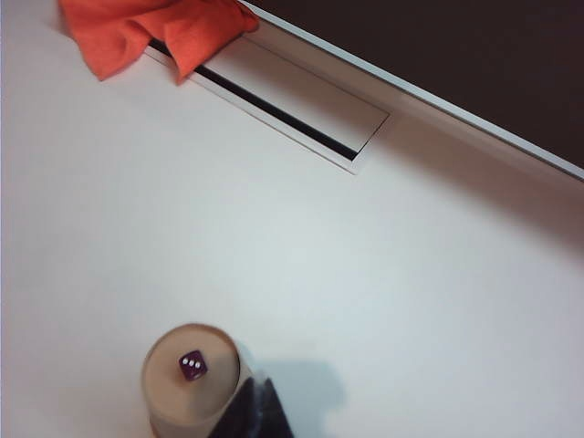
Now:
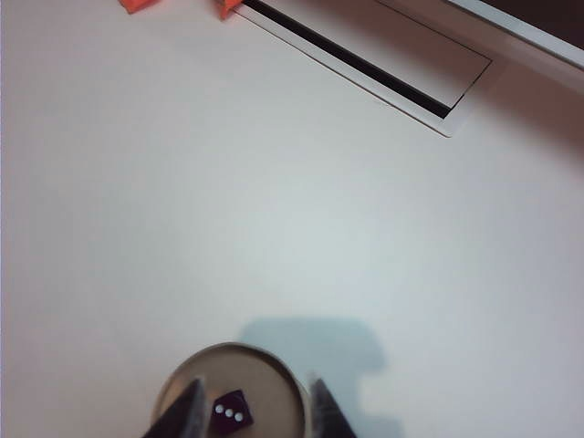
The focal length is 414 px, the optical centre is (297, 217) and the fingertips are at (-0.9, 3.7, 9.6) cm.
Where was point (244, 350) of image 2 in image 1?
[202, 328]
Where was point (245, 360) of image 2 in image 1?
[202, 333]
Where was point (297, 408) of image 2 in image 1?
[236, 362]
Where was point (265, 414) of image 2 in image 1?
[215, 366]
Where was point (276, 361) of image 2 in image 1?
[223, 334]
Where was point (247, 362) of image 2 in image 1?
[204, 335]
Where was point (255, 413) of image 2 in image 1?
[208, 365]
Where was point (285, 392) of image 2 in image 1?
[228, 352]
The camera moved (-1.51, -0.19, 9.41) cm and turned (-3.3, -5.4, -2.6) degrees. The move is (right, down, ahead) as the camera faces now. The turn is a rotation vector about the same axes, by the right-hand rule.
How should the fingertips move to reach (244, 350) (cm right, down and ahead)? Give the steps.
Same point in image 1: (202, 328)
Lens distortion: small
Corrected for the turn = (202, 328) rotated by (3.3, 5.4, 2.6) degrees = (239, 298)
Shift in y = 298 - 350 = -52 px
Pixels from centre = 298 - 217 = 81 px
Depth = (focal length * move down - pixels from centre * move ahead) / shift = (414 * (-0.19) - 81 * 9.41) / (-52) = (-78.66 - 762.21) / (-52) = -840.87 / (-52) = 16.2 cm
Right of the camera = (x - centre x) * depth / focal length = (244 - 297) * 16.2 / 414 = -2.1 cm
Down from the camera = (y - centre y) * depth / focal length = (350 - 217) * 16.2 / 414 = 5.2 cm
From the fingertips = (right, down, depth) - fingertips = (-2.1, 5.2, 16.2) - (-0.9, 3.7, 9.6) = (-1.2, 1.5, 6.6) cm
Is that point where the fingertips would close? no
